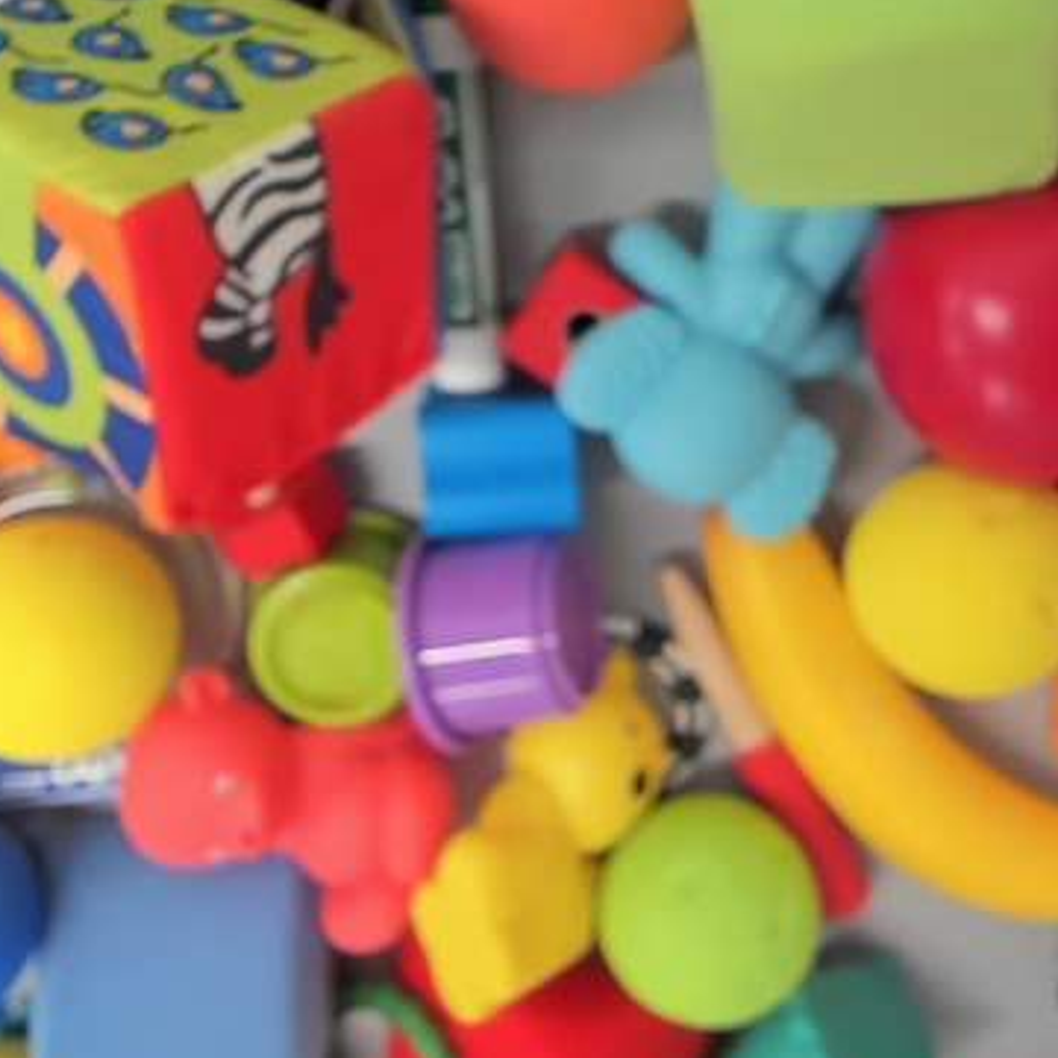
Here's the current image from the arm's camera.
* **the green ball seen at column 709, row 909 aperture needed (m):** 0.060
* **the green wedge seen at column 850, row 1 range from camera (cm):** 28.1
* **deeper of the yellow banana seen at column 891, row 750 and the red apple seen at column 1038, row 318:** yellow banana
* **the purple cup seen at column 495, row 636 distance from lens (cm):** 37.0
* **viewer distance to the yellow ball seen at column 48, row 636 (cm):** 36.3
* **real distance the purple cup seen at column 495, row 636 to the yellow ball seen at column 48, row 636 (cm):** 10.8
